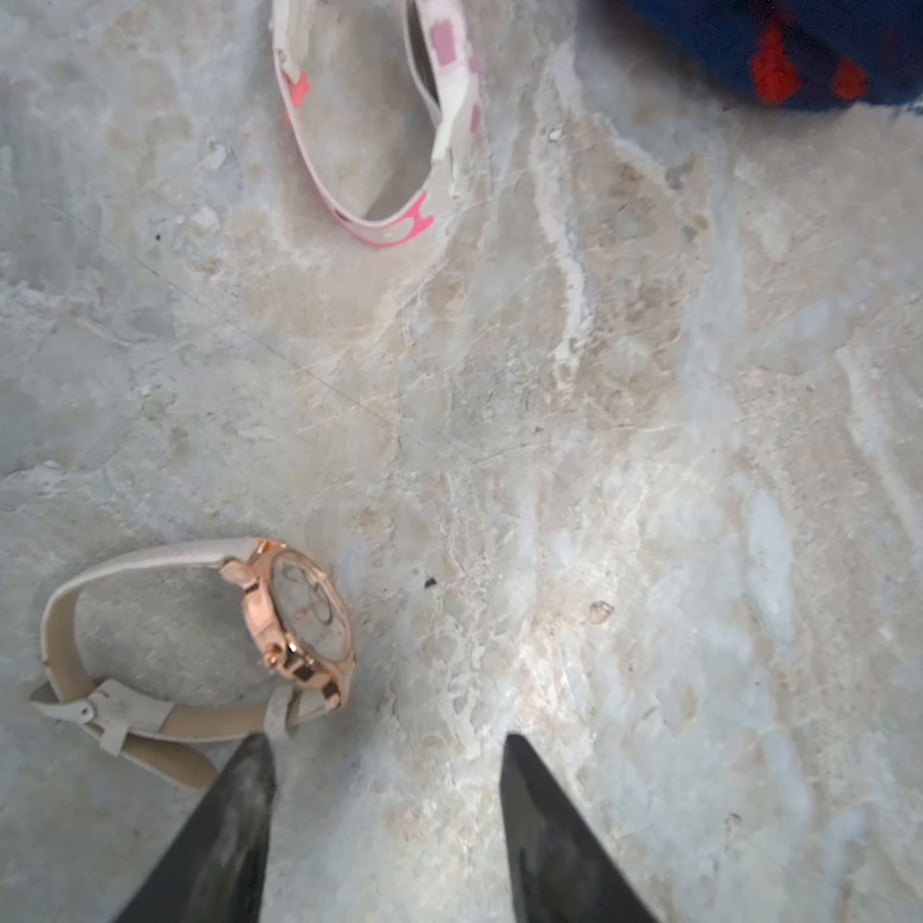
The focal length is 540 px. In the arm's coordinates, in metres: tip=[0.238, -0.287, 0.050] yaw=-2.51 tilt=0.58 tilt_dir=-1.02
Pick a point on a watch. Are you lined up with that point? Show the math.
Watch: pixel (144, 730)
Going straight down, the gripper lands at: (381, 687)
Error right in the picture ≈ -0.054 m
Error up in the picture ≈ -0.005 m
Picture right, in the arm's axes = (cos(yaw), sin(yaw)) = (cos(-2.51), sin(-2.51)) = (-0.807, -0.590)
Picture up, in the arm's axes = (-sin(yaw), cos(yaw)) = (0.590, -0.807)
Move = error right · picture right + error up · picture up = -0.054 · (-0.807, -0.590) + (-0.005) · (0.590, -0.807) = (0.041, 0.036) m
Target = tip + move = (0.238, -0.287) + (0.041, 0.036) = (0.279, -0.251) m
Distance to move = √(0.041² + 0.036²) = 0.055 m
Lined up (within 0.02 m)? 0.055 ≥ 0.02, so no
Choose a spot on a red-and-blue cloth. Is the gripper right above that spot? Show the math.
Red-and-blue cloth: pixel (819, 34)
Going straight down, the gripper lands at: (381, 687)
Error right in the picture ≈ 0.101 m
Error up in the picture ≈ 0.142 m
Picture right, in the arm's axes = (cos(yaw), sin(yaw)) = (cos(-2.51), sin(-2.51)) = (-0.807, -0.590)
Picture up, in the arm's axes = (-sin(yaw), cos(yaw)) = (0.590, -0.807)
Move = error right · picture right + error up · picture up = 0.101 · (-0.807, -0.590) + 0.142 · (0.590, -0.807) = (0.002, -0.174) m
Target = tip + move = (0.238, -0.287) + (0.002, -0.174) = (0.240, -0.461) m
Distance to move = √(0.002² + (-0.174)²) = 0.174 m
Lined up (within 0.02 m)? 0.174 ≥ 0.02, so no
